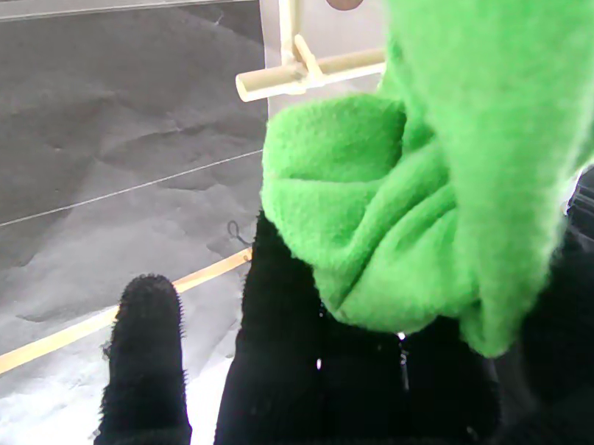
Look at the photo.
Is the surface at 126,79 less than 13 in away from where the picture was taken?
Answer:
No.
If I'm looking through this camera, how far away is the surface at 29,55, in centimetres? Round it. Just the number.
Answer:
38
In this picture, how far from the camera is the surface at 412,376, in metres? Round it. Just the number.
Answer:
0.10
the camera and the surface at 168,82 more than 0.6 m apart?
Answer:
No.
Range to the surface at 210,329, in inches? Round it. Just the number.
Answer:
24
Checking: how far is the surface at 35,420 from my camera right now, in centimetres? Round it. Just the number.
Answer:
51
